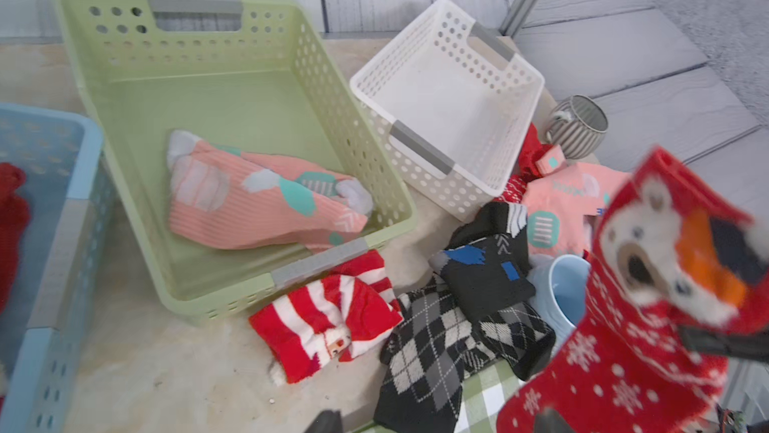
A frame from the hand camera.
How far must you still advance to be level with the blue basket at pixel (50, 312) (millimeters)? Roughly 87 millimeters.
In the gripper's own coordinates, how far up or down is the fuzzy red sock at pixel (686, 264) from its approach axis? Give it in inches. 0.9 inches up.
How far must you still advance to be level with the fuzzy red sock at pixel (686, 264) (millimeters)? Roughly 42 millimeters.
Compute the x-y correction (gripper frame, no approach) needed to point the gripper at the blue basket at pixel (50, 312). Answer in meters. 0.214 meters left / 0.037 meters down.
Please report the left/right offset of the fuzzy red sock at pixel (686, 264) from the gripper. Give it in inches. 3.7 inches right.
